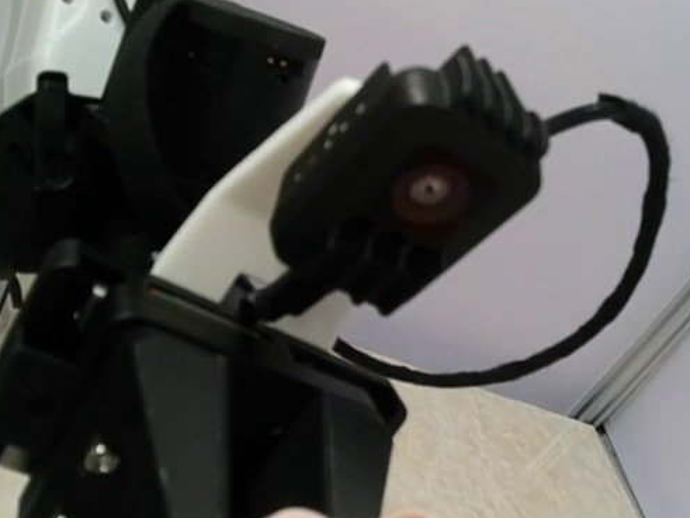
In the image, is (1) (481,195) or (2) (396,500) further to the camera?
(2) (396,500)

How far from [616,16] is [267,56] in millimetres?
549

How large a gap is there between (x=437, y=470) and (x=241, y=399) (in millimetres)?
547

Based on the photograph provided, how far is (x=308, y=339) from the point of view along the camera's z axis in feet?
0.607

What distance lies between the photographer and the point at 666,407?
83.8 centimetres

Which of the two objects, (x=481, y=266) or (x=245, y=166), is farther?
(x=481, y=266)

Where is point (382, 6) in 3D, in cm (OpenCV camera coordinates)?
(3.3, -22.2, 61.1)

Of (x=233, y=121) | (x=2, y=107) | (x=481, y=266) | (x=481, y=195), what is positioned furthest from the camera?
(x=481, y=266)

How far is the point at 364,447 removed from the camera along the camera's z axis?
0.501ft

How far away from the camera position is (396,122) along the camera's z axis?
0.120 meters

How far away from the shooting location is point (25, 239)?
25.4 centimetres

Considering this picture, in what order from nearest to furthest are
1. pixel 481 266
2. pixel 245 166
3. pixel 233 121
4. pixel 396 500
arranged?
pixel 245 166, pixel 233 121, pixel 396 500, pixel 481 266

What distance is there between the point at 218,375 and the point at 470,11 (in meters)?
0.561

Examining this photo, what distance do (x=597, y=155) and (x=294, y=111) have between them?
0.583 m

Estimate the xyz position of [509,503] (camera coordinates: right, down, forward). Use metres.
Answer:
(0.162, 0.240, 0.674)

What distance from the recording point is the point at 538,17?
634mm

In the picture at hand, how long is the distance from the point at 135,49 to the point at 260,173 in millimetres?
66

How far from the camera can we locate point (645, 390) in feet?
2.887

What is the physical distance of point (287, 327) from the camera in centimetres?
18.0

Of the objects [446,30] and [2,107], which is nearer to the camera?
[2,107]

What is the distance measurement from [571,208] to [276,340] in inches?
25.56

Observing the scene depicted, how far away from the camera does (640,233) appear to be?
8.37 inches

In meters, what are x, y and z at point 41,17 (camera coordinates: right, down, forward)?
(-0.122, -0.097, 0.267)
